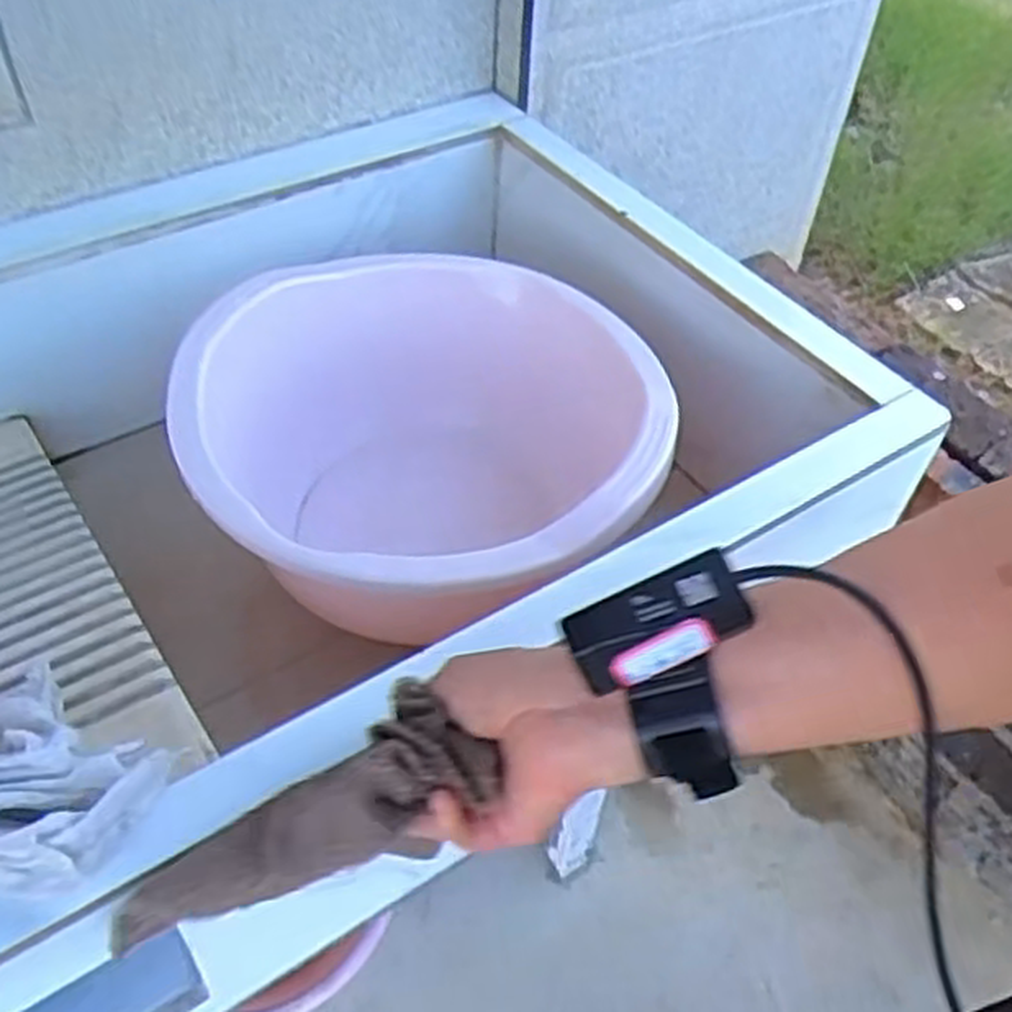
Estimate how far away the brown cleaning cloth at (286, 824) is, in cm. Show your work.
Edge pixels: (113, 954), (442, 700)
True span ≈ 17.6 cm
Span in the image = √((442 - 113)² + (954 - 700)²) = 416 px
Focal length ≈ 1000 px
Distance from the camera = focal length · true span / span in the image = 1000 · 17.6 / 416 = 42.3 cm
